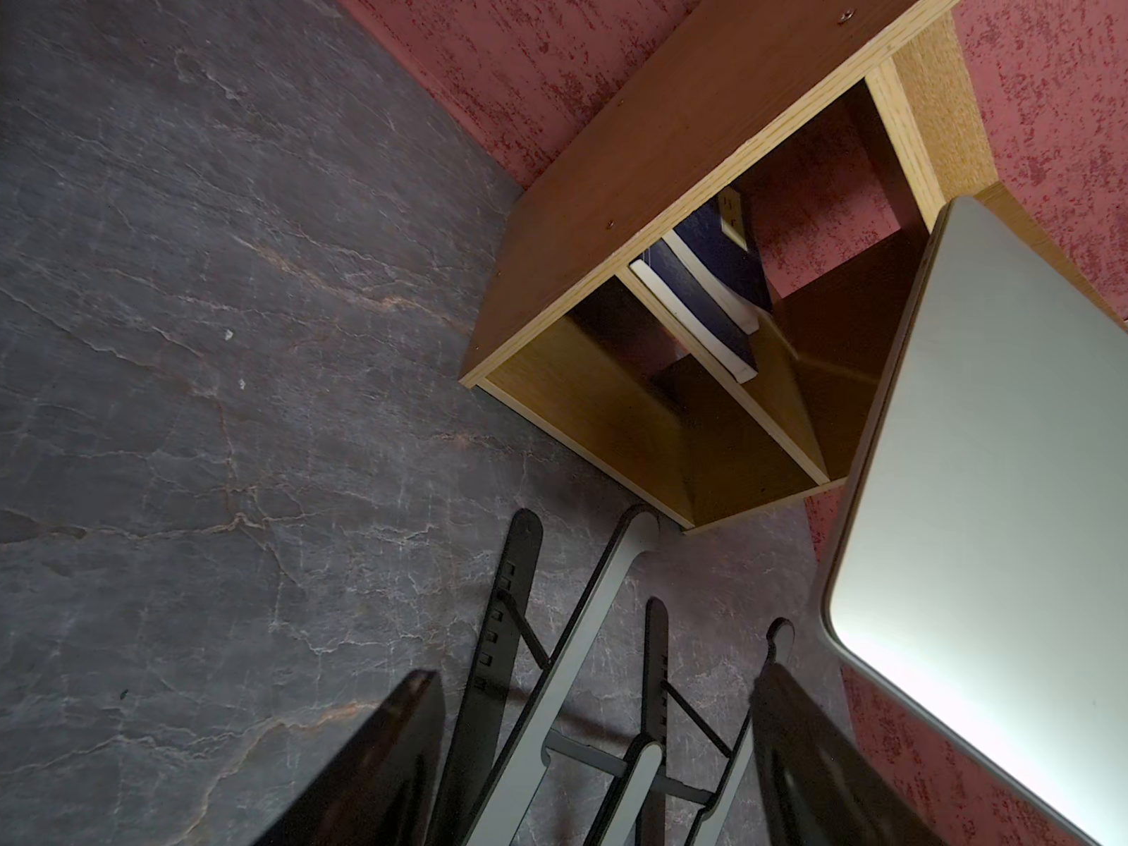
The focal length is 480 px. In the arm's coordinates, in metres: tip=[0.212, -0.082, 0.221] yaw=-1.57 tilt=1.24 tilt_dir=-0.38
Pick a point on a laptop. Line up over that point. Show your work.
Laptop: at (1049, 577)
Going straight down, the gripper lands at: (249, 736)
Error right in the image ~ 0.148 m
Error up in the image ~ 0.037 m
Image right, in the arm's axes = (cos(yaw), sin(yaw)) = (cos(-1.57), sin(-1.57)) = (0.001, -1.000)
Image up, in the arm's axes = (-sin(yaw), cos(yaw)) = (1.000, 0.001)
Move = error right * image right + error up * image up = 0.148 * (0.001, -1.000) + 0.037 * (1.000, 0.001) = (0.037, -0.148) m
New position = tip + move = (0.212, -0.082) + (0.037, -0.148) = (0.249, -0.230) m
Length of the move = sqrt(0.037**2 + (-0.148)**2) = 0.153 m
Already lined up (within 0.02 m)? 0.153 >= 0.02, so no
